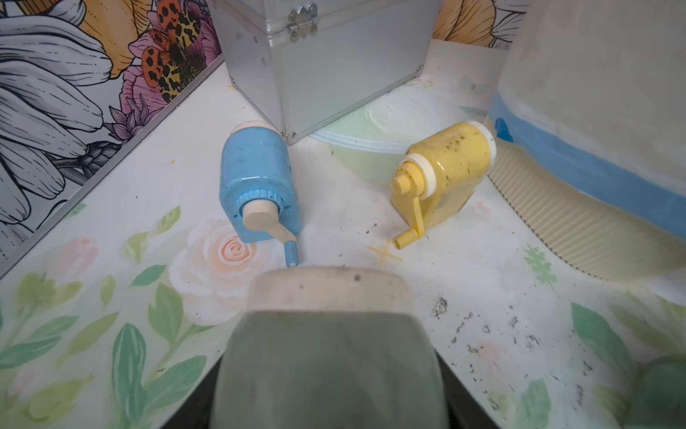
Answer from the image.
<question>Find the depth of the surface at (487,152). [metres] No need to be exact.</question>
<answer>About 0.20 m</answer>
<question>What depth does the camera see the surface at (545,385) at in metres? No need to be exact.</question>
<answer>About 0.20 m</answer>
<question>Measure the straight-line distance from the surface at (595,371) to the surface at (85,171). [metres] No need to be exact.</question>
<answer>About 0.58 m</answer>
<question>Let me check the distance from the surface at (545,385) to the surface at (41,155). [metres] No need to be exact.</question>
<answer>About 0.54 m</answer>
